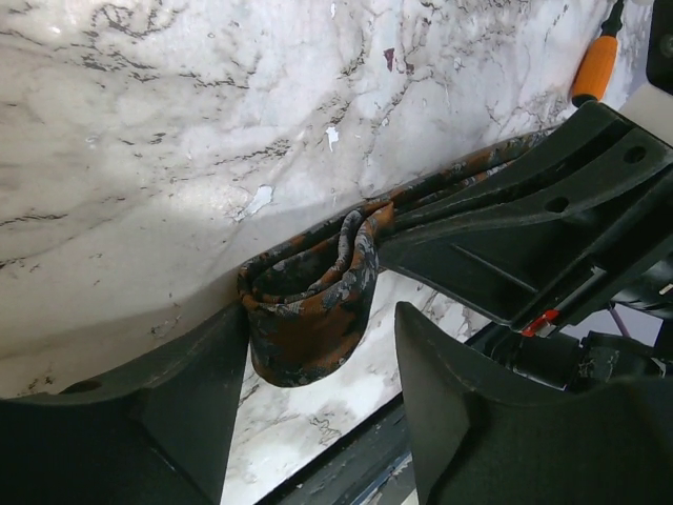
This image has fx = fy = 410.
Q1. What's the camera depth reading for the surface at (350, 190)? No need to be exact. Reply in plain English.
A1. 7 in.

Q2. What's the camera depth reading for the surface at (450, 92)? No need to be exact. Reply in plain English.
A2. 9 in.

Q3. What's the camera depth reading for the surface at (644, 21)? No need to be exact. Reply in plain English.
A3. 21 in.

Q4. What's the camera depth reading for the surface at (411, 43)? No need to be exact. Reply in plain English.
A4. 7 in.

Q5. What's the camera depth reading for the surface at (620, 37)? No need to be exact. Reply in plain English.
A5. 18 in.

